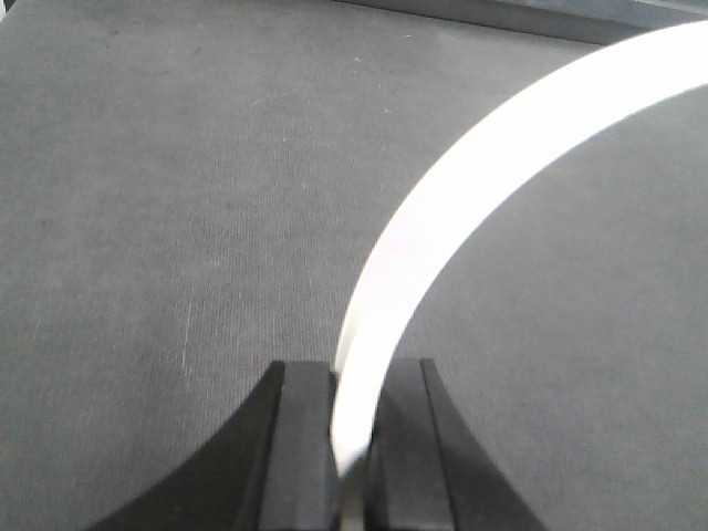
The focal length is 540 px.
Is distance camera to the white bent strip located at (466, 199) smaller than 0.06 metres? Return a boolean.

False

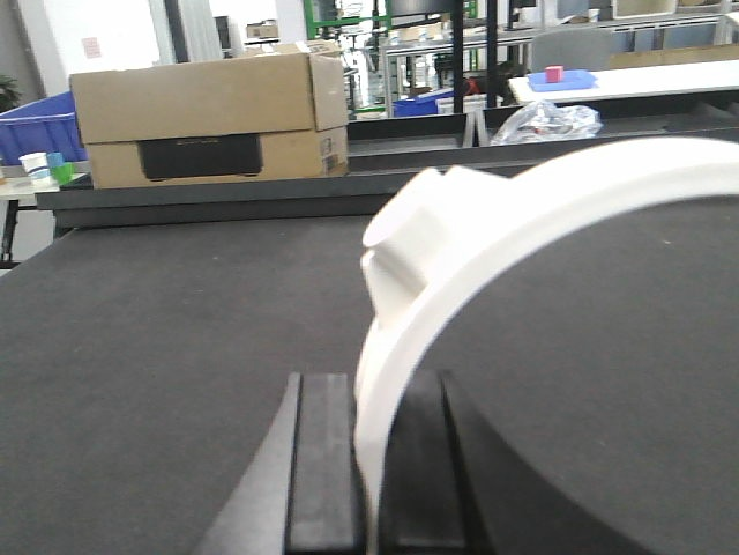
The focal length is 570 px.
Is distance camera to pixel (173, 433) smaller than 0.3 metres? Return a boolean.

False

